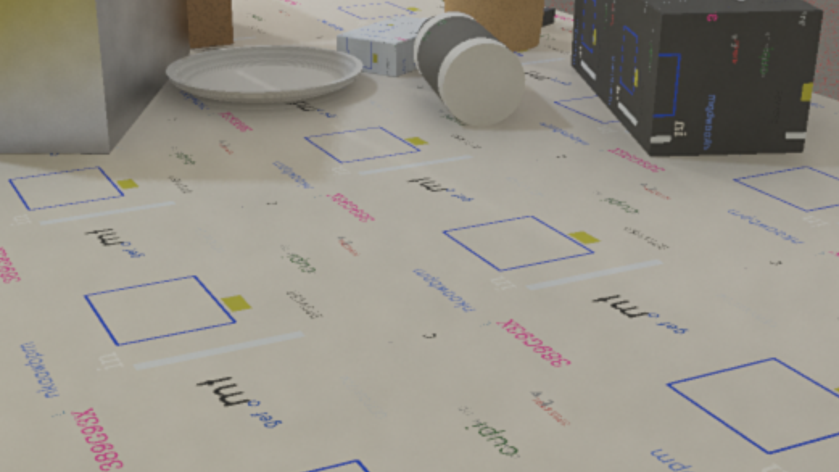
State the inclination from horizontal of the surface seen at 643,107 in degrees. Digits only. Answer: 90
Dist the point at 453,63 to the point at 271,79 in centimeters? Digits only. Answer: 16.5
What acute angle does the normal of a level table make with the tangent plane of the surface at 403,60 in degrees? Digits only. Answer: 0
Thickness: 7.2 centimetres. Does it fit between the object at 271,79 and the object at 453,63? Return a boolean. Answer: false
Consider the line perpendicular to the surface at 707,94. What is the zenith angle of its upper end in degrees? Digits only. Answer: 90
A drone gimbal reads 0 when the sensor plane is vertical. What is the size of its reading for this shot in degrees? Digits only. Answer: 21
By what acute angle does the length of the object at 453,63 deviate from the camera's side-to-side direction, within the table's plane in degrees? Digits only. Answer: 79
